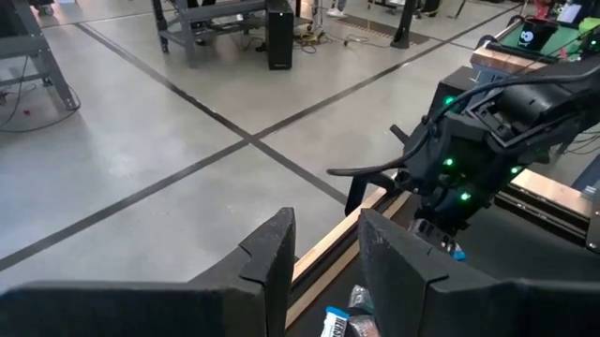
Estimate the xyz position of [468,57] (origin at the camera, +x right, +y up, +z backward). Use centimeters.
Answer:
(221.2, 151.2, -400.1)

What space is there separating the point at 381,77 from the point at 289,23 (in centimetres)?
112.7

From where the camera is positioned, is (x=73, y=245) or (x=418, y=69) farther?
(x=418, y=69)

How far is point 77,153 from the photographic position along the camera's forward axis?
2.027 m

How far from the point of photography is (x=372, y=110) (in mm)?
2726

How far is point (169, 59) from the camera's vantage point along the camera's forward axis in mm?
3357

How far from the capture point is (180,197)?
1785 millimetres

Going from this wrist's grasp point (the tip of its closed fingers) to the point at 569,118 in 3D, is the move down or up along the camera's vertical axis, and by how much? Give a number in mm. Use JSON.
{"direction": "up", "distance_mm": 69}

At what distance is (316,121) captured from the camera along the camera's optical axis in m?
2.536

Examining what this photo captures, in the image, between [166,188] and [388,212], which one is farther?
[166,188]

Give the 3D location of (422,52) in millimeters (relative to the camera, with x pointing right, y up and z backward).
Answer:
(1609, 1582, -4032)

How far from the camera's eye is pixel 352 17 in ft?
16.448

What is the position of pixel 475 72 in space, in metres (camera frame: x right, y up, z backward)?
(1.267, 0.719, -2.193)

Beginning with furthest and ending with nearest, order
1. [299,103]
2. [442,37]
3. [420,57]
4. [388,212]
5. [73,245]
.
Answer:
[442,37] > [420,57] > [299,103] > [73,245] > [388,212]

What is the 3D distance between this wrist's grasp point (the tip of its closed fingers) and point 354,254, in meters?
0.425

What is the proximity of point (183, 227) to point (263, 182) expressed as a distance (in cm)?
55.1

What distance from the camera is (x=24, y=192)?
173.7 centimetres

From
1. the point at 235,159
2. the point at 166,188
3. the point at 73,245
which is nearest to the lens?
the point at 73,245

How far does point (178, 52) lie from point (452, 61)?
3364 millimetres

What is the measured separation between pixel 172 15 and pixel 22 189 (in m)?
2.563

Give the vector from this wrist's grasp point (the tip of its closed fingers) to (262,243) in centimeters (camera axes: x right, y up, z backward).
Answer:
(-2.0, 0.1, 3.4)

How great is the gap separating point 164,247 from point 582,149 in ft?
9.485

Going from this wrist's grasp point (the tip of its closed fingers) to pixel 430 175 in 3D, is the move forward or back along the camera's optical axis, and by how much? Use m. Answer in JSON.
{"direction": "forward", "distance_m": 0.234}

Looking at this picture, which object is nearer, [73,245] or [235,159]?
[73,245]

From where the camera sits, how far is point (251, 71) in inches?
127.81

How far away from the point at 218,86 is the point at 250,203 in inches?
63.45

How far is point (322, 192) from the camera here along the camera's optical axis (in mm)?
1876
